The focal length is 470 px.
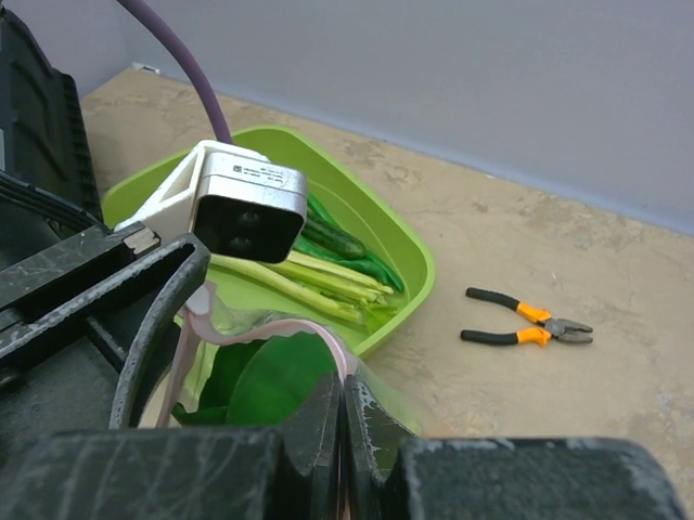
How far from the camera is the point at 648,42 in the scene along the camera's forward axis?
50.2cm

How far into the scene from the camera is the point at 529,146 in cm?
65.2

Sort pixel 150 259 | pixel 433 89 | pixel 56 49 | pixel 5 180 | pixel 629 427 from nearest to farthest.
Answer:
1. pixel 150 259
2. pixel 5 180
3. pixel 629 427
4. pixel 433 89
5. pixel 56 49

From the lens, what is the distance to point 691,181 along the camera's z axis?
0.582m

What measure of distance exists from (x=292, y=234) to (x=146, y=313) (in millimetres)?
77

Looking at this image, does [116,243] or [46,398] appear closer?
[46,398]

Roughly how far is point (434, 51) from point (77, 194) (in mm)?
466

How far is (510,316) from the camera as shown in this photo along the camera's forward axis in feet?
1.750

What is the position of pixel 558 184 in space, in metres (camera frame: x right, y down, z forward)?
(0.299, -0.106, 0.662)

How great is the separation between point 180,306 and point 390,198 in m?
0.534

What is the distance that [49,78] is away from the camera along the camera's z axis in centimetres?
59.0

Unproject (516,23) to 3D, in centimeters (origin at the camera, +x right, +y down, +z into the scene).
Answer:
(19.9, -27.8, 55.0)

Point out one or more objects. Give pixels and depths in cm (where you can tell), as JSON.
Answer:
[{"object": "lime-green tray", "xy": [392, 233], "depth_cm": 53.7}, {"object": "green leafy vegetable", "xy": [272, 379]}]

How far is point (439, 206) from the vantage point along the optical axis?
64.8cm

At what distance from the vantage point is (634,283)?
22.14 inches

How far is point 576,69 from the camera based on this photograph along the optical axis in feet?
1.817

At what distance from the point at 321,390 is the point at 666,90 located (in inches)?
23.30

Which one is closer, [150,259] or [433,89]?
[150,259]
